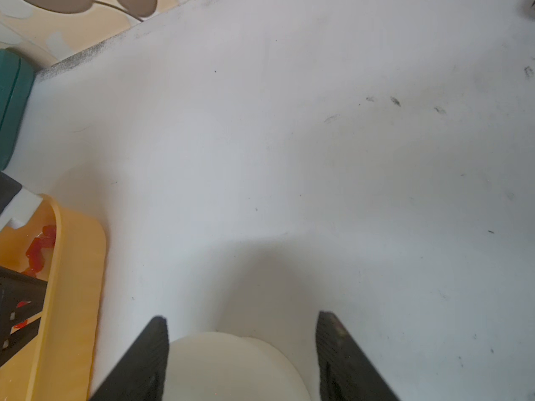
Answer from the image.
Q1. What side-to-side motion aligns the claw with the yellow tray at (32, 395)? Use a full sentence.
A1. To line the gripper up with the yellow tray at (32, 395), it needs to move 15.7 cm to the left.

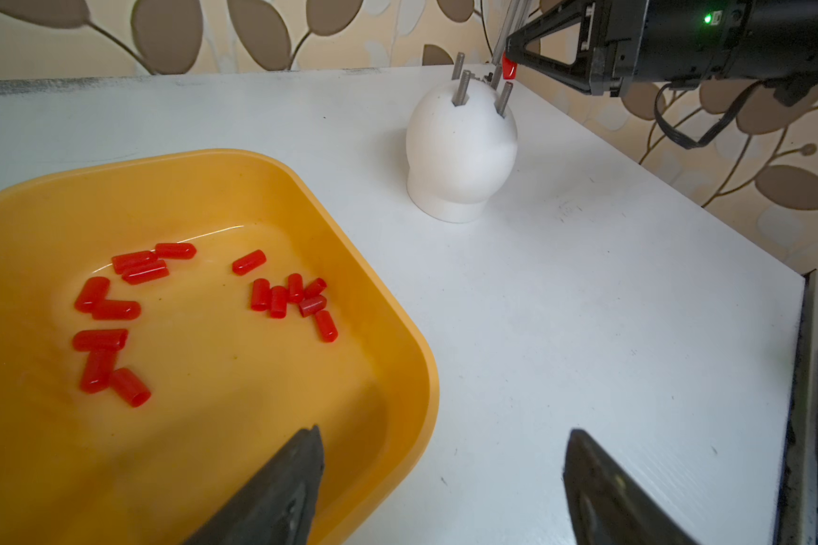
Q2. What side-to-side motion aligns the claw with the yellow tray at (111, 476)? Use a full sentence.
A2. To line the gripper up with the yellow tray at (111, 476), it needs to move 16.8 cm to the left.

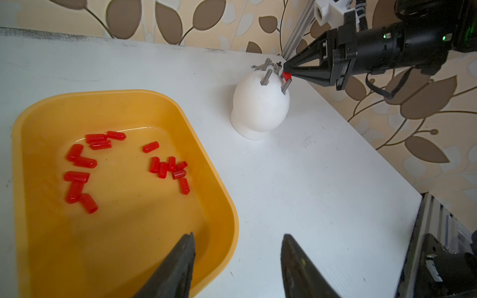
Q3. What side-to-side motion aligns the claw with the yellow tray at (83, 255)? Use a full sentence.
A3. To line the gripper up with the yellow tray at (83, 255), it needs to move 16.0 cm to the left.

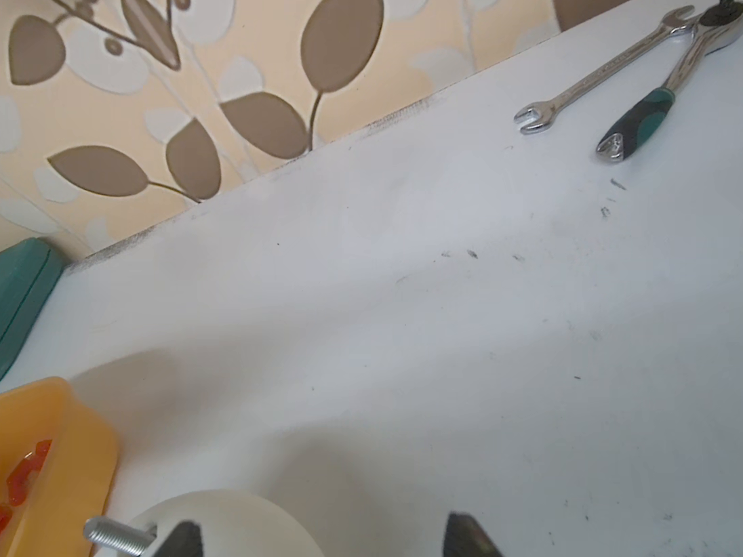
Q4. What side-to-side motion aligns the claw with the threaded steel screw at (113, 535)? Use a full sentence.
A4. To line the gripper up with the threaded steel screw at (113, 535), it needs to move 7.5 cm to the left.

